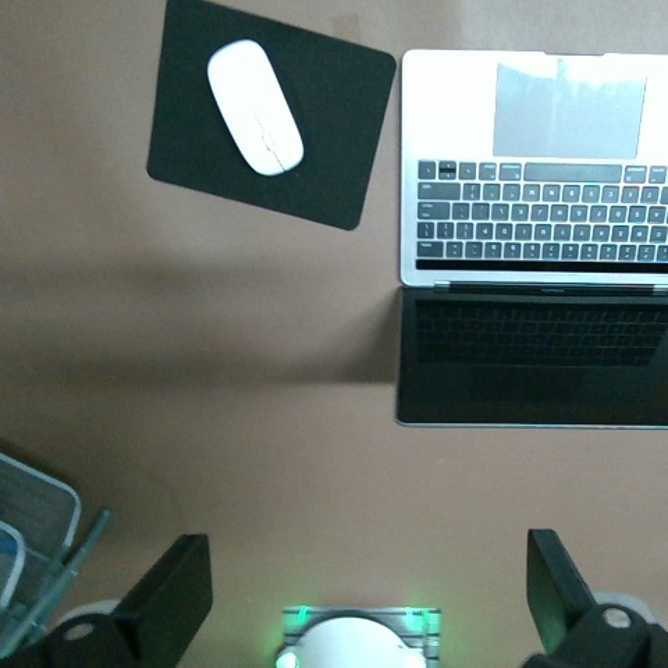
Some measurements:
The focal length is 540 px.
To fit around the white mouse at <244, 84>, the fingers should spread 57 millimetres.
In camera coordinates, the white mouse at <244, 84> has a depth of 471 millimetres.
